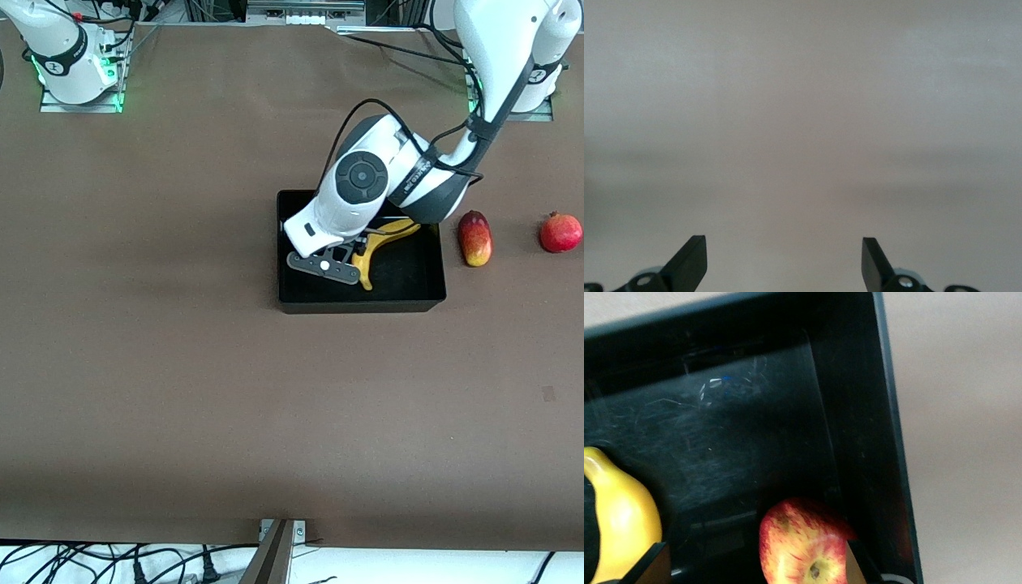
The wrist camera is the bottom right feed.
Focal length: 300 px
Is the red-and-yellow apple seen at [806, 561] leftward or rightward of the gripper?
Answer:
right
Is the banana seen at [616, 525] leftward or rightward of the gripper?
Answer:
left
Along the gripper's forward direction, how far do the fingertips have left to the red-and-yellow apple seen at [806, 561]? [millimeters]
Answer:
22
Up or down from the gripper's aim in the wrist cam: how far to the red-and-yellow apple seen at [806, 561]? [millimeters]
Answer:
down: 20
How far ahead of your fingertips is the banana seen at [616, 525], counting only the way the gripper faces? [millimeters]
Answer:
34
